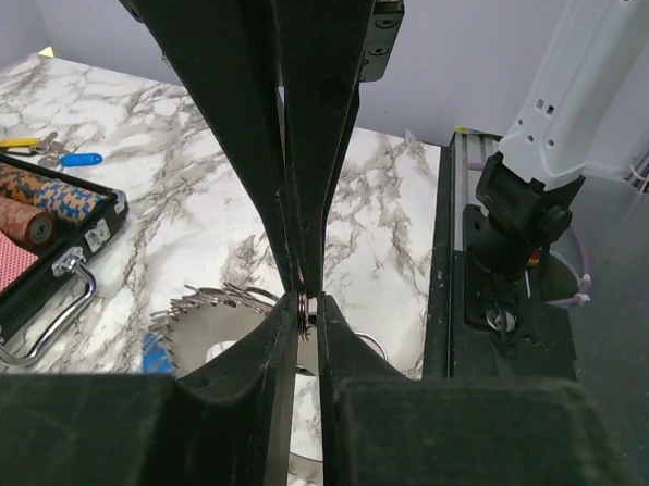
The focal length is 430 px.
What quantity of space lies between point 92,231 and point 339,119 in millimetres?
389

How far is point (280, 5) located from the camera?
81mm

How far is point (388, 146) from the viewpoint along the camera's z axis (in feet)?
2.191

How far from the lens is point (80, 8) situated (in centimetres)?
71.8

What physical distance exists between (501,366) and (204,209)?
37.0cm

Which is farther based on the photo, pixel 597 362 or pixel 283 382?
pixel 597 362

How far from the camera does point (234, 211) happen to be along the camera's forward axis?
517mm

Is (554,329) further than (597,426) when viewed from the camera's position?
Yes

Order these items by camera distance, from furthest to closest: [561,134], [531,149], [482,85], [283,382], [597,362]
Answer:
[482,85] → [597,362] → [531,149] → [561,134] → [283,382]

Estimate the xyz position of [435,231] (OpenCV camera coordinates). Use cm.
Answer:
(14.0, -1.5, 54.2)

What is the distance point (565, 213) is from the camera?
0.393m

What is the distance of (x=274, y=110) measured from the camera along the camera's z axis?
108mm

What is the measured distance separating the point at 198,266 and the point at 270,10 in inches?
15.28

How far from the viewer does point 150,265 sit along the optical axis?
0.443 m

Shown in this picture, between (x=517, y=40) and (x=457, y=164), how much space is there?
0.190 meters

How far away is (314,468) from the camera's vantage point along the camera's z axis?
1.059 feet

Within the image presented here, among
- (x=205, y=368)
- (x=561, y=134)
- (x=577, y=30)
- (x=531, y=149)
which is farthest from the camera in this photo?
(x=531, y=149)

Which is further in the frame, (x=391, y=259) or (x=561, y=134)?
(x=391, y=259)

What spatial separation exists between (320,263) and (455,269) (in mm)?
385

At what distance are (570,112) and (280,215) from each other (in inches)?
12.03

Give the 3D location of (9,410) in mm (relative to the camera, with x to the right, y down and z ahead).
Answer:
(-24, 13, 32)

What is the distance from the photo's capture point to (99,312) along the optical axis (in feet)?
1.298

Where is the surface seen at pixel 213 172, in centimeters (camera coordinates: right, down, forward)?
(-14.6, -9.3, 56.6)
